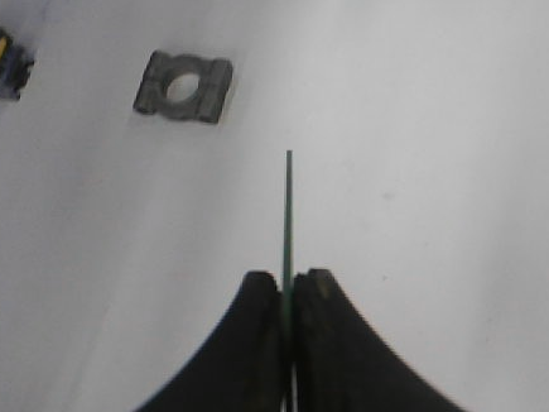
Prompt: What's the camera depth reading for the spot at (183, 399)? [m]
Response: 0.073

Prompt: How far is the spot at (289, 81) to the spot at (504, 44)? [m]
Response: 0.120

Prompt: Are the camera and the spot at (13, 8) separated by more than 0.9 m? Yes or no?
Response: no

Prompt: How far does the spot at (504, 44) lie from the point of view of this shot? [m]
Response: 0.338

